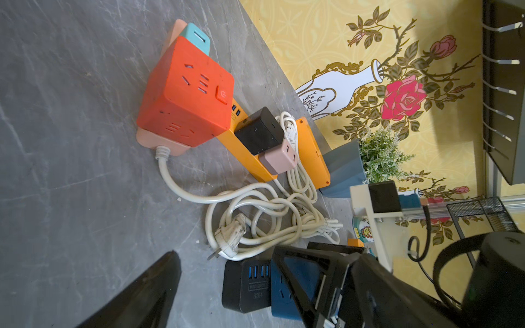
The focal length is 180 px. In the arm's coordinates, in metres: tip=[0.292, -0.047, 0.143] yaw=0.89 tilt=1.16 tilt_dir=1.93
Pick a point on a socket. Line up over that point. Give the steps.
Socket: at (247, 286)
Where the gripper would land: (156, 258)
Offset right in the image ≈ 0.090 m
Offset up in the image ≈ -0.029 m
Image right, in the arm's axes = (cos(yaw), sin(yaw)) = (cos(0.89), sin(0.89)) = (0.629, 0.777)
Image up, in the arm's axes = (-sin(yaw), cos(yaw)) = (-0.777, 0.629)
Move = offset right × image right + offset up × image up = 0.090 × (0.629, 0.777) + (-0.029) × (-0.777, 0.629) = (0.079, 0.052) m
New position = tip + move = (0.292, -0.047) + (0.079, 0.052) = (0.371, 0.005) m
Length of the move = √(0.079² + 0.052²) = 0.095 m
Already lined up (within 0.02 m)? 0.095 ≥ 0.02, so no
